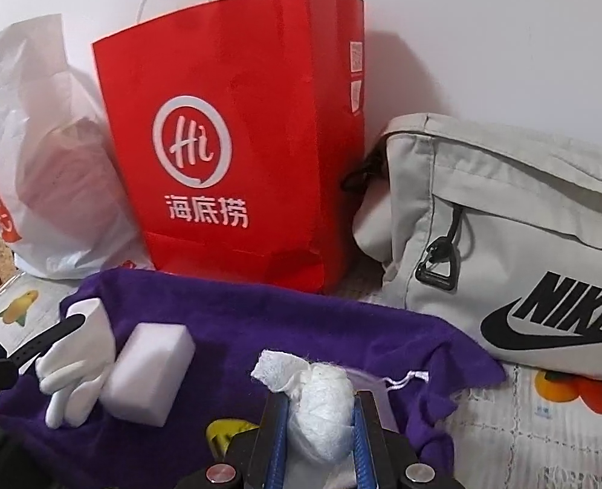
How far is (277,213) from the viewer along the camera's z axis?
0.306 meters

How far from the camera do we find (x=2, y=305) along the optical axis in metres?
0.395

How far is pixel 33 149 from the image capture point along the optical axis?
0.311m

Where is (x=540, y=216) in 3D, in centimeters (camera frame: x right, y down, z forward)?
(16.2, -2.6, 21.8)

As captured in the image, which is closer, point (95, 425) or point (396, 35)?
point (95, 425)

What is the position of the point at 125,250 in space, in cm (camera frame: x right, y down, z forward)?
(-21.2, 0.1, 41.7)

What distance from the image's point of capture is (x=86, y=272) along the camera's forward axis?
39.4 centimetres

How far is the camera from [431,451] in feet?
0.593

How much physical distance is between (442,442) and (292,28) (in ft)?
0.928

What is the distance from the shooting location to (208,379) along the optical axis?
27.7 centimetres

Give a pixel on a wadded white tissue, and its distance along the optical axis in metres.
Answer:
(321, 409), 0.102 metres

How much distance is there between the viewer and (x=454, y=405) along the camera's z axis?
0.206 meters

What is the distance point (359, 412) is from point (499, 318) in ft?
0.644

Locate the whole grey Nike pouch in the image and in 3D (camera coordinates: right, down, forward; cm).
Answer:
[555,258], at (17.5, 0.3, 21.5)

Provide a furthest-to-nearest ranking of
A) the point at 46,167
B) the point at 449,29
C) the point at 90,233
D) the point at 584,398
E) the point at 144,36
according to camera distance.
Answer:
1. the point at 90,233
2. the point at 46,167
3. the point at 449,29
4. the point at 144,36
5. the point at 584,398

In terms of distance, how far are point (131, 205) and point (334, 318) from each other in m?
0.286

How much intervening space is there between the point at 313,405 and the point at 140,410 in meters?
0.178

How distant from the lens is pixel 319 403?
0.103 m

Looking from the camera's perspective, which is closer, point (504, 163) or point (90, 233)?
point (504, 163)
